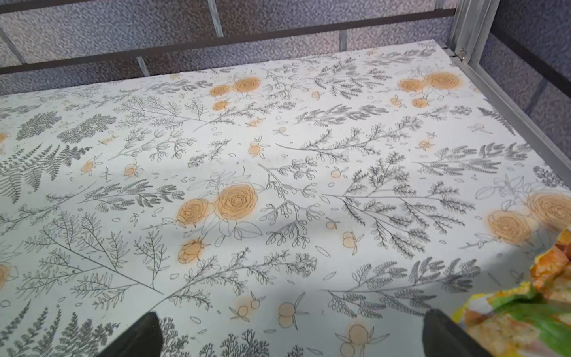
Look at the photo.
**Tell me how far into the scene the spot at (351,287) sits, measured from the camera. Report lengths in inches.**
7.3 inches

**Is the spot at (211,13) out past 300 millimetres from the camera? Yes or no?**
yes

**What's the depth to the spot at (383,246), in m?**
0.202 metres

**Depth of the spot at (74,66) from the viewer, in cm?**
48.5 centimetres

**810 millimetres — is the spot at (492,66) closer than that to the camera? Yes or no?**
yes

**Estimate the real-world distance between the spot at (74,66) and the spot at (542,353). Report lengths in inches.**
26.5 inches

